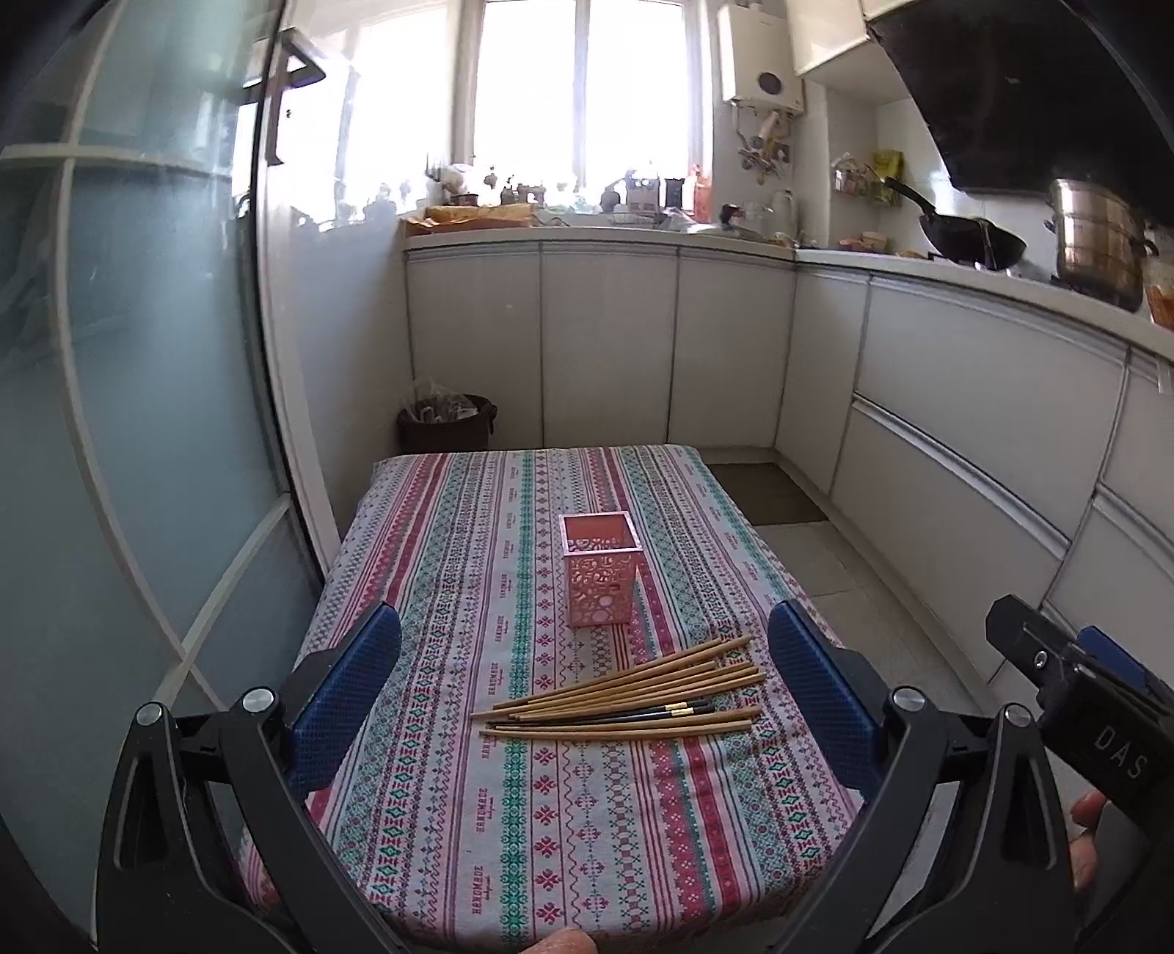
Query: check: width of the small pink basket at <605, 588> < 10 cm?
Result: yes
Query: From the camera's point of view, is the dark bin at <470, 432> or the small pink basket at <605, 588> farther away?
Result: the dark bin
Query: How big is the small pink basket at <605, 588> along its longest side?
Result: about 124 mm
